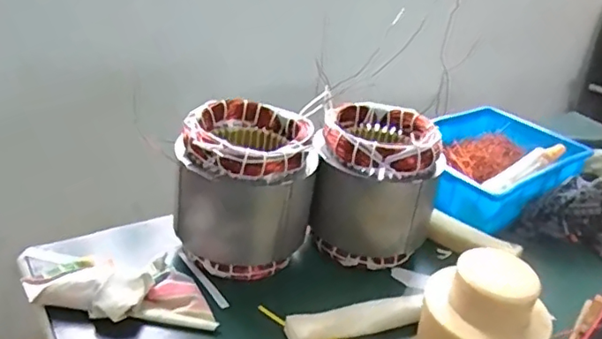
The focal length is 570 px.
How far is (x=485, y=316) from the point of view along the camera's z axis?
1.658ft

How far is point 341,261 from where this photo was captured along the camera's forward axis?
2.260 feet

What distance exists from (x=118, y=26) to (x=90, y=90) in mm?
184

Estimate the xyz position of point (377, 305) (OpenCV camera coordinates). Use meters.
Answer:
(0.080, 0.142, 0.597)

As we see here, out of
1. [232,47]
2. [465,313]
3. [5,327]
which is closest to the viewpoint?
[465,313]

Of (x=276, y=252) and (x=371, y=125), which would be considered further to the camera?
(x=371, y=125)

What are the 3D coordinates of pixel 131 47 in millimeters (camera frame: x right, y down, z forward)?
(-416, -300, 1403)

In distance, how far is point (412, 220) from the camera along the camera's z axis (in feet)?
2.17

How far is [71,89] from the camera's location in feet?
4.62

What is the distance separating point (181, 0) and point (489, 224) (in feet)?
2.94

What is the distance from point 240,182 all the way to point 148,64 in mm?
970

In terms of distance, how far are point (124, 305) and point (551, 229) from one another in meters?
0.56

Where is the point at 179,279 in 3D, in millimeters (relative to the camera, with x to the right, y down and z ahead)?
(-128, 115, 601)

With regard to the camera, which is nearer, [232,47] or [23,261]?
[23,261]

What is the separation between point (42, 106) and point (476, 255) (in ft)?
4.21

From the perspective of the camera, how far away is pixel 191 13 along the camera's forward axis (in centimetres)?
139.4

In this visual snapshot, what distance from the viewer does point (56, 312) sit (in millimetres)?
559

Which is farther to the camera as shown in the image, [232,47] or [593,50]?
[593,50]

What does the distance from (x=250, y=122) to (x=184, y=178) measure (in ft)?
0.39

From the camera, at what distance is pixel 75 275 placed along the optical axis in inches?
22.15

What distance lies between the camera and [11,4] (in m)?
1.05

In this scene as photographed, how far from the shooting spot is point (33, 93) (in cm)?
137.6

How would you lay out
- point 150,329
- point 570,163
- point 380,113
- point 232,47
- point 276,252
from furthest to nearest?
point 232,47 > point 570,163 > point 380,113 > point 276,252 > point 150,329
